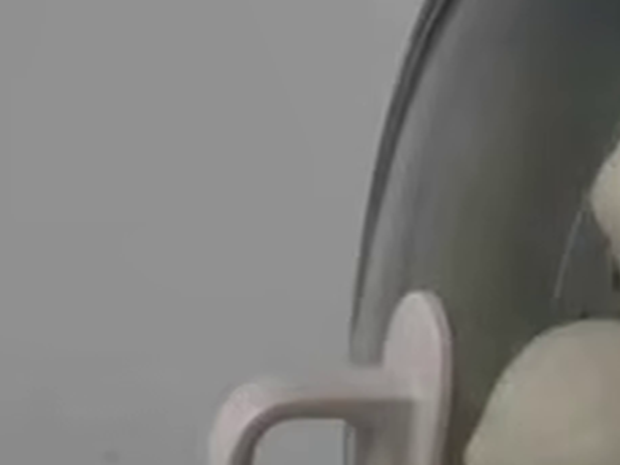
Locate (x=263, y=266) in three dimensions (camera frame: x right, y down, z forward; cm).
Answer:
(-2.8, 2.0, 50.8)

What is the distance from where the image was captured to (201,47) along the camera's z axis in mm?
495

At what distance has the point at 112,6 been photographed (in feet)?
1.592

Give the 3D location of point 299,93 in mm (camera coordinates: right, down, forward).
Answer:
(-8, -76, 506)

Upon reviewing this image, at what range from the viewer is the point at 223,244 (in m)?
0.503

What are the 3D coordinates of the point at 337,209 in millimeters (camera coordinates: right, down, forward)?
(13, -12, 514)

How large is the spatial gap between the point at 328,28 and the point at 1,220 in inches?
8.23

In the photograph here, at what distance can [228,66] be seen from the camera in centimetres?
49.9

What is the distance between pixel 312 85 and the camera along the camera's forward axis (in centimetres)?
50.8

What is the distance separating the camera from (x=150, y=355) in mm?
499

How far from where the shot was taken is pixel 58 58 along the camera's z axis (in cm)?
48.1

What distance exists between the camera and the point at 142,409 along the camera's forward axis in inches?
19.69

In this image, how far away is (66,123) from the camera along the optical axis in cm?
48.4

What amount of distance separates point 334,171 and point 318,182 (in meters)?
0.011
